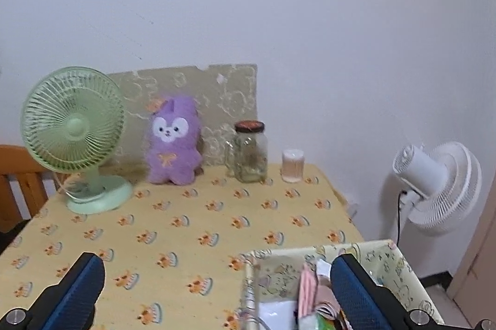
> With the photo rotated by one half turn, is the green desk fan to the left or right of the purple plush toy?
right
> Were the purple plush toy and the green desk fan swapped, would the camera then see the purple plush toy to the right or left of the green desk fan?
left
